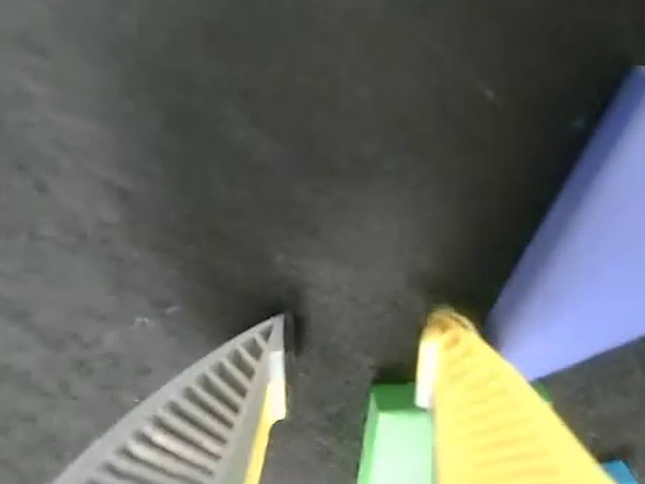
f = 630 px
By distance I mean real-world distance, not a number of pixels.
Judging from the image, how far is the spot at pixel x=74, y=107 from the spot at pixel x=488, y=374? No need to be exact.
~8 cm
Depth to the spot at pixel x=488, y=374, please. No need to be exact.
~11 cm
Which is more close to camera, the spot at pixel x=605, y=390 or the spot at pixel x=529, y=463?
The spot at pixel x=529, y=463
